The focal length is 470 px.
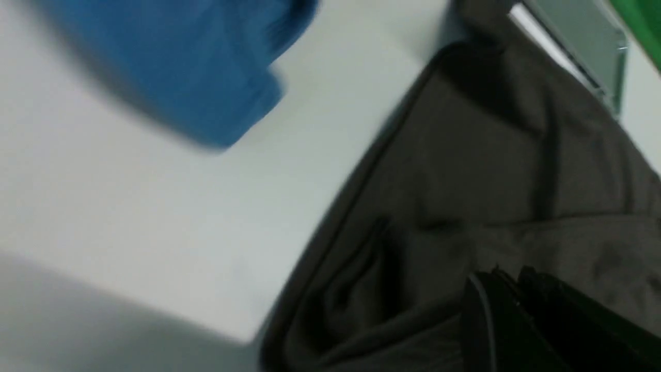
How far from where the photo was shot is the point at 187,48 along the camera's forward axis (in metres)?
0.198

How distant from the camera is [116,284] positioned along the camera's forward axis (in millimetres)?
186

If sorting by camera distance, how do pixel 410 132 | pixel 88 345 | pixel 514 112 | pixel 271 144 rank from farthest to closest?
pixel 514 112
pixel 410 132
pixel 271 144
pixel 88 345

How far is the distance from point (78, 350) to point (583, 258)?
1.227 ft

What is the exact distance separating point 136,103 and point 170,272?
0.074 metres

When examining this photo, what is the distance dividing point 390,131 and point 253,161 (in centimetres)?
9.4

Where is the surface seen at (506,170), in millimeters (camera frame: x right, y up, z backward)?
(128, 16, -345)

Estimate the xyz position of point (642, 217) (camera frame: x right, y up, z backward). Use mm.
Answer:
(312, -25, -470)

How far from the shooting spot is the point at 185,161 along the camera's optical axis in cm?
21.1

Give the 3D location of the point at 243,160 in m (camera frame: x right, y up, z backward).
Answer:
(-0.043, 0.015, -0.227)

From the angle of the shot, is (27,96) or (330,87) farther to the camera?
(330,87)

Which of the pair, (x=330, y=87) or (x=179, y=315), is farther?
(x=330, y=87)

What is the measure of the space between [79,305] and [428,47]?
26.0 cm

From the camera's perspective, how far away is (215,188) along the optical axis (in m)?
0.217

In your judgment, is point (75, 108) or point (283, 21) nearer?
point (75, 108)

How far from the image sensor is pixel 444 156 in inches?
12.15

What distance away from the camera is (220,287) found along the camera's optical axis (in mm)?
210

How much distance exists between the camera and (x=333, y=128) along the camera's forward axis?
26.3 cm

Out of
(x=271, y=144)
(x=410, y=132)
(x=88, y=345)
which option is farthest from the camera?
(x=410, y=132)

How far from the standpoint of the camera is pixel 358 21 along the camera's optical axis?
28.7cm

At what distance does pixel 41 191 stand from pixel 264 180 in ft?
0.308

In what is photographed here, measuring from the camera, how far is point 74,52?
0.625 ft

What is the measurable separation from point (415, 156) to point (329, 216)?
79 millimetres
